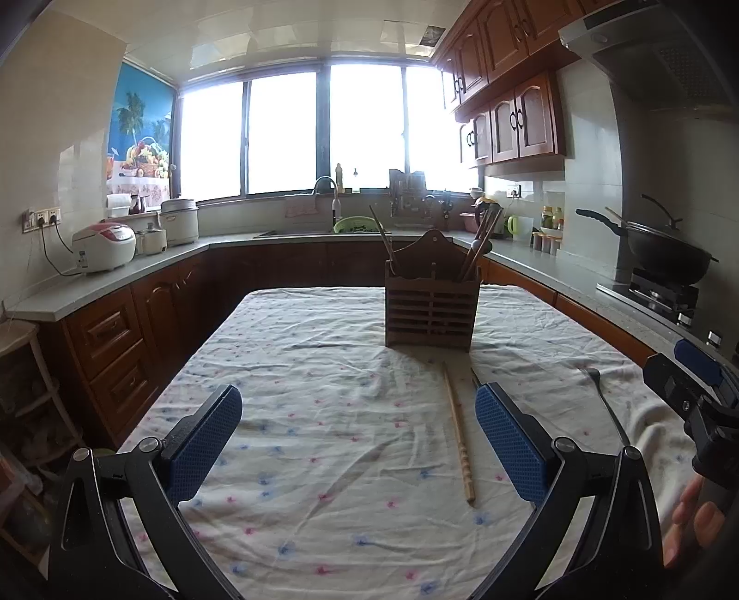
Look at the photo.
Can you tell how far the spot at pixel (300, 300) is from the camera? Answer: 26.5 inches
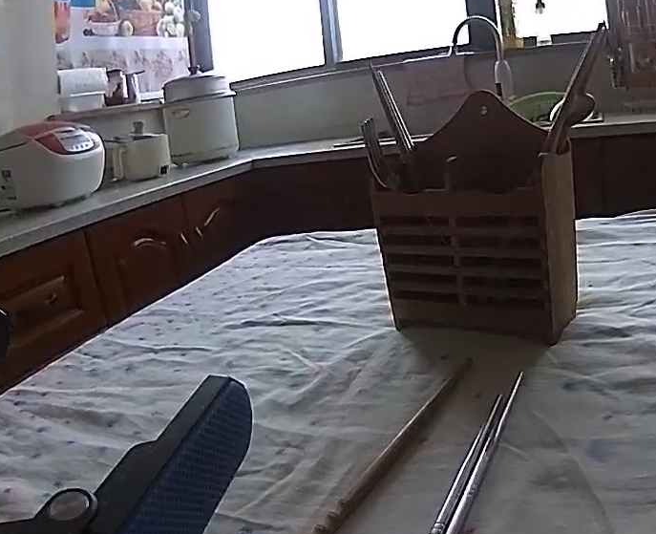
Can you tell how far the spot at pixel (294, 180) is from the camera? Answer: 71.6 inches
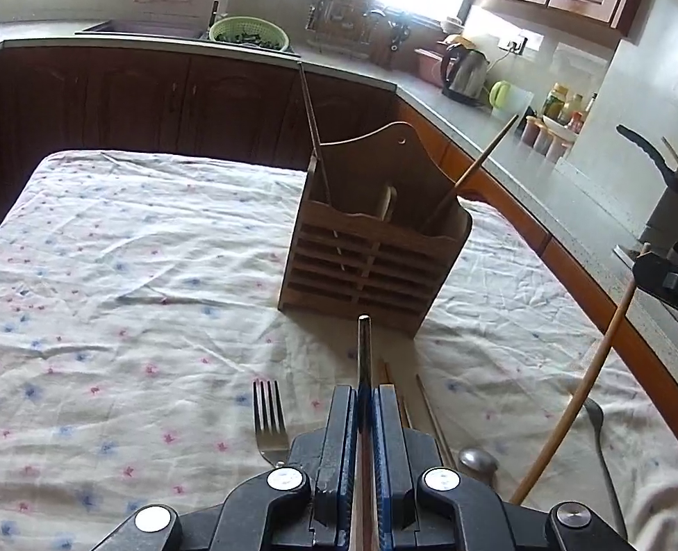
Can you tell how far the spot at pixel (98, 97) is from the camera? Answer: 47.0 inches
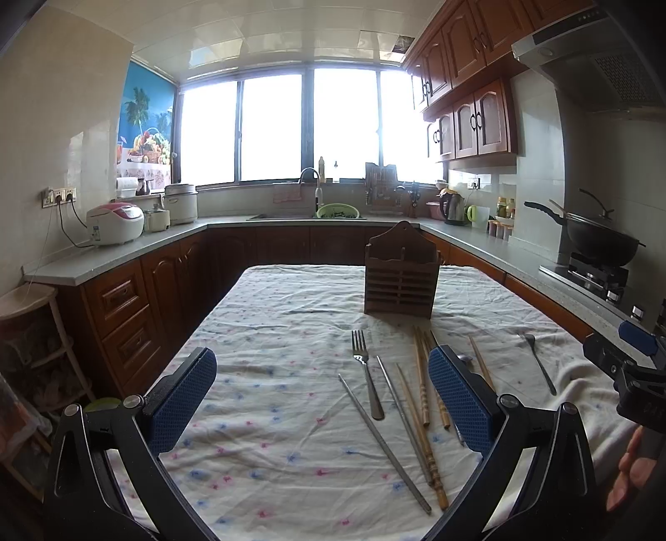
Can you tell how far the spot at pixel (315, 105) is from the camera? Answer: 80.3 inches
